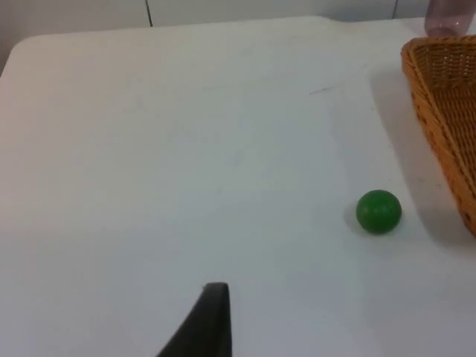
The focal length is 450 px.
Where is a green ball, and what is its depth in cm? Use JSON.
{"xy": [379, 208], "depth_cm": 44.8}
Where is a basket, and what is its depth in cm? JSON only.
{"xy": [439, 65], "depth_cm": 59.4}
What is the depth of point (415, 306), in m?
0.417
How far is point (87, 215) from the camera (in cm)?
49.5
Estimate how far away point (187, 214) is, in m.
0.492
